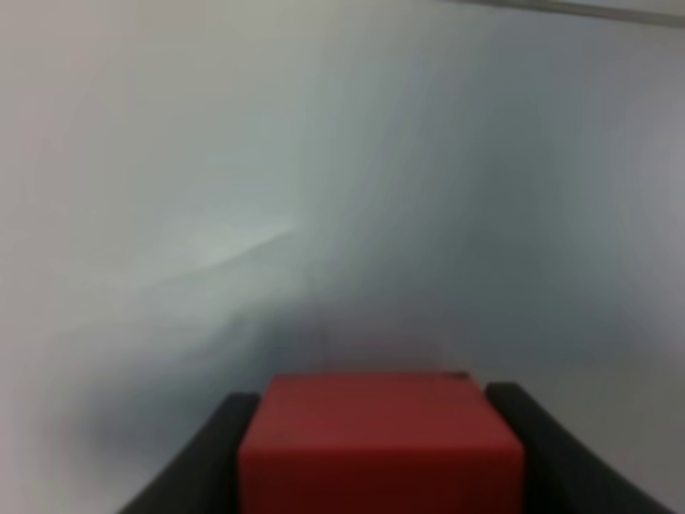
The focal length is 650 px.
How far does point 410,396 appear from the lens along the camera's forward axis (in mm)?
119

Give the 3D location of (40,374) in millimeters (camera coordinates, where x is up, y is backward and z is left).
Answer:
(-25, -139, 64)

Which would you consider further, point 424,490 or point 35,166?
point 35,166

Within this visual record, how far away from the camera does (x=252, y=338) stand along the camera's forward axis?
5.33 inches

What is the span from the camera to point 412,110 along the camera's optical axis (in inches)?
5.09

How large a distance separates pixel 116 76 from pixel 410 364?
0.084m

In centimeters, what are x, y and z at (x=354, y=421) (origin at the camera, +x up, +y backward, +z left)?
(-2.7, -10.8, -0.2)

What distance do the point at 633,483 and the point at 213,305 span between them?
8.3cm

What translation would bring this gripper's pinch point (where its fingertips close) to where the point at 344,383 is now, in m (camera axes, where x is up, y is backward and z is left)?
(0.006, -0.005, 0.003)

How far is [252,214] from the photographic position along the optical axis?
134 mm

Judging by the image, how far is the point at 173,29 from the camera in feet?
0.431

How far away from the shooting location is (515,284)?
13.1cm

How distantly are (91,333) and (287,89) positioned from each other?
0.213 ft

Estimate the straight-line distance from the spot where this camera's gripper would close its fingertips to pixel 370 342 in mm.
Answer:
19

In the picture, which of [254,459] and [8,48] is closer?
[254,459]

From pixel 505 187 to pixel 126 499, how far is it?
0.087 metres

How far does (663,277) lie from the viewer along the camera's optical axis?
0.418ft

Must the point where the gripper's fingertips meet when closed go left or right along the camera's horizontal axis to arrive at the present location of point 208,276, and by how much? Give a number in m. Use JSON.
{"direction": "left", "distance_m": 0.031}

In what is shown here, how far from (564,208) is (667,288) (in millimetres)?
25

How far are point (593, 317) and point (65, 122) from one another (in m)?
0.113

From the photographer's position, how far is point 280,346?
0.135 m

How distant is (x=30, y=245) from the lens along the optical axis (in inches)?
5.40

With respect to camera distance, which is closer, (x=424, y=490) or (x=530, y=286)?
(x=424, y=490)

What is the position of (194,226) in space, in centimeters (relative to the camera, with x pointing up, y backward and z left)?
(0.6, -13.5, 3.1)
